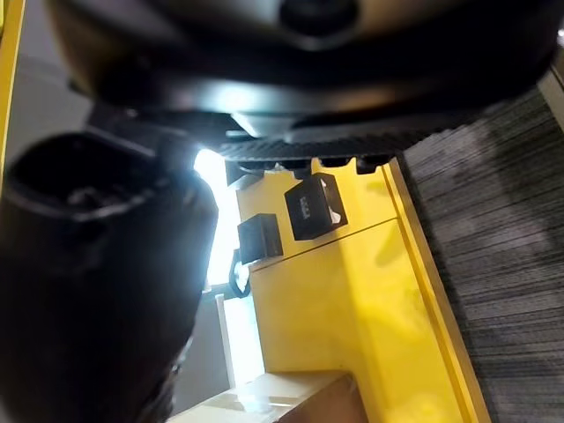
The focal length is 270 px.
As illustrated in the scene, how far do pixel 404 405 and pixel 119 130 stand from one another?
0.569m

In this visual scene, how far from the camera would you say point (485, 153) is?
544 millimetres

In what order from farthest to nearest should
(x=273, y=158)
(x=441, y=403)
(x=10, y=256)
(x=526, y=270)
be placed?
(x=526, y=270) > (x=441, y=403) > (x=273, y=158) > (x=10, y=256)

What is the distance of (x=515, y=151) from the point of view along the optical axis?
0.512 metres

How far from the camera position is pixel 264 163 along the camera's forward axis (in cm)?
9.8

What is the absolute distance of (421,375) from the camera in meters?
0.434

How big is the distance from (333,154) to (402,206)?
421 millimetres

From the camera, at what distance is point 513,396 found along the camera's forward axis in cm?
50.7

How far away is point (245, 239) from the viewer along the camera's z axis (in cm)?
61.9

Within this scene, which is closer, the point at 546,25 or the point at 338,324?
the point at 546,25

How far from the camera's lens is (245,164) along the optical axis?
3.88 inches

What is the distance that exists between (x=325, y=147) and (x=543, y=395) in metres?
0.701

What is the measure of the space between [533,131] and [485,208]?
0.529 ft

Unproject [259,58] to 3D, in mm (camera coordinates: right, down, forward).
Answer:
(-5, -26, 44)

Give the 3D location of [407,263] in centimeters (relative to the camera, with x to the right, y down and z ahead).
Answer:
(20.0, 8.0, 44.8)

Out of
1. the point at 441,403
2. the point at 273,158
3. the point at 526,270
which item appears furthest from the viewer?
the point at 526,270

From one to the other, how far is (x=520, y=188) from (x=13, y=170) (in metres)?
0.676

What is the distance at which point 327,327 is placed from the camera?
1.734 ft

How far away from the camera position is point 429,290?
436 mm

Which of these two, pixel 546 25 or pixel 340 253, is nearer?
pixel 546 25

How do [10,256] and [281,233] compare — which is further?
[281,233]

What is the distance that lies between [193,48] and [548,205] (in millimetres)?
657

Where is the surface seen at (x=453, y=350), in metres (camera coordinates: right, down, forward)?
(0.259, 0.211, 0.420)
